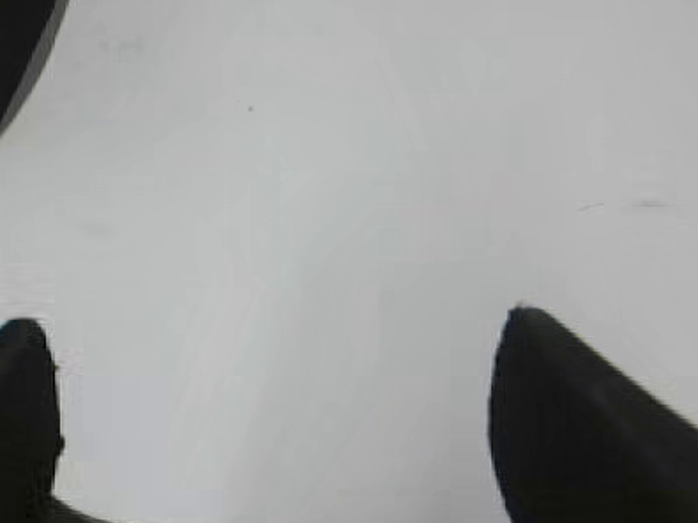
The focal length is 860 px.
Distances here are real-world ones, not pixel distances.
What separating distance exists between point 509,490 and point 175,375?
23.8 cm

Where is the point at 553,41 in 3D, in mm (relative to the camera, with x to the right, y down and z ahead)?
(98, -105, 418)

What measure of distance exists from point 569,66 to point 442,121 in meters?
0.07

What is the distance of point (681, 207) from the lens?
1.256 feet

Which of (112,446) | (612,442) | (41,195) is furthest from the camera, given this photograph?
(41,195)

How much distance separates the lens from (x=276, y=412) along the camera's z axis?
13.16 inches

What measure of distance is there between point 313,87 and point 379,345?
129mm

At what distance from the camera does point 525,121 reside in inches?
15.67

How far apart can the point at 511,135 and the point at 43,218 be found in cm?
21.0

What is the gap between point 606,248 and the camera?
37.2cm

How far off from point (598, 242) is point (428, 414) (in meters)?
0.10

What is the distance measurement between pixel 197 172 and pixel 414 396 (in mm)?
135

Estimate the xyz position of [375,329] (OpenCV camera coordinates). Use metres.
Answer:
(0.010, 0.027, 0.351)

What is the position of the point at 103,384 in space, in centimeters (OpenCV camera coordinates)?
(-9.5, 4.8, 33.5)

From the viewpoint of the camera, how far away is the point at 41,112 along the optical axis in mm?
386

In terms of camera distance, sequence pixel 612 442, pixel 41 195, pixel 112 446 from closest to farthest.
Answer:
pixel 612 442 → pixel 112 446 → pixel 41 195

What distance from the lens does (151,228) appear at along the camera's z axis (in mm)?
365

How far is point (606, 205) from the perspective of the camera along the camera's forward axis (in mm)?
381

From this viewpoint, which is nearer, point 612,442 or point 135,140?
point 612,442

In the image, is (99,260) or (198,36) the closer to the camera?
(99,260)

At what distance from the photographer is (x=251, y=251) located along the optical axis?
36.2 cm

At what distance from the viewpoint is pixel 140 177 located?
37.5 cm
